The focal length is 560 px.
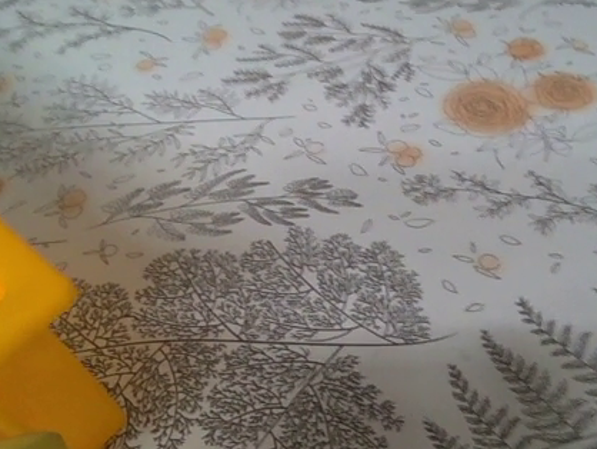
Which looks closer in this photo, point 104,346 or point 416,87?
point 104,346

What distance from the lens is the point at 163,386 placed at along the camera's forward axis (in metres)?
0.19

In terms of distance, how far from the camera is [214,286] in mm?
211

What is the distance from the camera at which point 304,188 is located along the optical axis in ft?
0.79

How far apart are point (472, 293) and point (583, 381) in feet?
0.15

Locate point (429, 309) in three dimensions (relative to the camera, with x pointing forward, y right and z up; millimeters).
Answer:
(196, 47, -30)

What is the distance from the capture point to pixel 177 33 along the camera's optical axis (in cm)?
32.7

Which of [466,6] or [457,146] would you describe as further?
[466,6]

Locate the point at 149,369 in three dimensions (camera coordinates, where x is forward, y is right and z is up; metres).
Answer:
(0.192, -0.050, -0.049)

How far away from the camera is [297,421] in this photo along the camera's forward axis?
0.17 metres

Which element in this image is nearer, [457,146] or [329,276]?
[329,276]

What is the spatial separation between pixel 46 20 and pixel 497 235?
294mm

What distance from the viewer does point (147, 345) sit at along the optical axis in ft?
0.65

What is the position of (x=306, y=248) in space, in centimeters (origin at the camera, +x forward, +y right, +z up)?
(21.9, 0.3, -0.9)

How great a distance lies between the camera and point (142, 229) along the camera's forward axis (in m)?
0.23

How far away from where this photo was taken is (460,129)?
0.839 feet

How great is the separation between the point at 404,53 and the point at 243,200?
12.9 centimetres

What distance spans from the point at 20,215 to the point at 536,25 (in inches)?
11.06

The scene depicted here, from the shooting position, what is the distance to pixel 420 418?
6.74 inches

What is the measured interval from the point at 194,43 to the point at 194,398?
209 mm

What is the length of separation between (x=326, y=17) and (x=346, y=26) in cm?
1.6

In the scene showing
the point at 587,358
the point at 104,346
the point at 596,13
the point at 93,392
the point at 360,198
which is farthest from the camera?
the point at 596,13

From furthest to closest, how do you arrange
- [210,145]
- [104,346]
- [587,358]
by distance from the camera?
1. [210,145]
2. [104,346]
3. [587,358]
